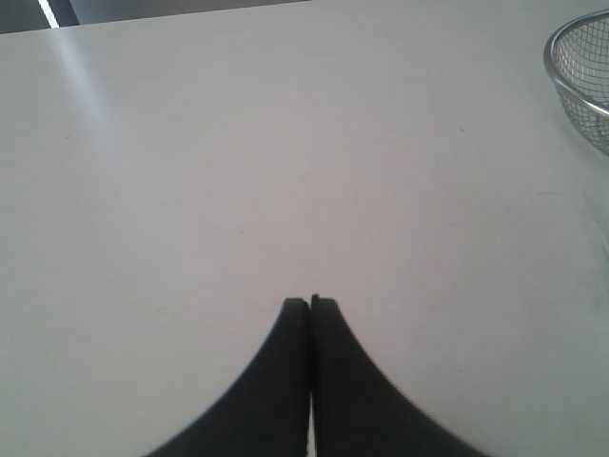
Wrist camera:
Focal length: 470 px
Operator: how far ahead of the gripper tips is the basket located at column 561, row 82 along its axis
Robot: 0.231 m.
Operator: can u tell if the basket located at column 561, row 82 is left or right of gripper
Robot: Right.
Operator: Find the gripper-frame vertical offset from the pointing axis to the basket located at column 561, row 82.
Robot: 0.038 m up.
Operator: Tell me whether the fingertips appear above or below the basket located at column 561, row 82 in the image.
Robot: Below.
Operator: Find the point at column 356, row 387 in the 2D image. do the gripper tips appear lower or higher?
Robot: Higher.
